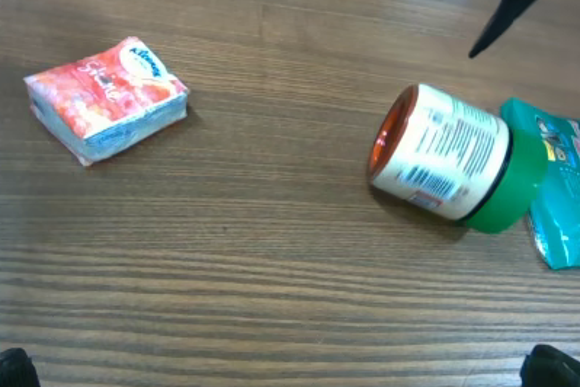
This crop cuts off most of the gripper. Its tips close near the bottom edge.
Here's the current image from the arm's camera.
Prompt: How far to the side of the end effector does the ribbed green cap lie?
Response: right by 12.6 cm

Prompt: Looking down the gripper's axis, how far ahead of the tips is the ribbed green cap?
Response: 16.6 cm

